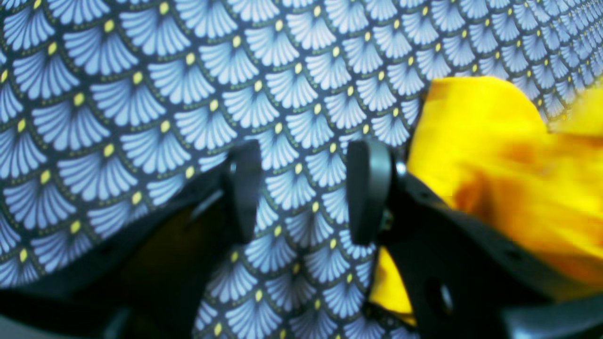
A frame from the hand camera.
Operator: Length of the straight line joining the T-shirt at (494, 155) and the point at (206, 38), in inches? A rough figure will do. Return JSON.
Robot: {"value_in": 8}
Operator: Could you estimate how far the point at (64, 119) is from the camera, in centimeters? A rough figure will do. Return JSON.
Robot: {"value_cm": 12}
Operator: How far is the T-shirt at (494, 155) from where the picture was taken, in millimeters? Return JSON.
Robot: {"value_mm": 164}
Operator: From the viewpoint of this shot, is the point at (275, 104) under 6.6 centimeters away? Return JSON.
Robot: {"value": false}
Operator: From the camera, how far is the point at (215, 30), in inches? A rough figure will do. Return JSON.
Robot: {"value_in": 6}
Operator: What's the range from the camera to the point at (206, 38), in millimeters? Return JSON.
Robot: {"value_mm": 145}
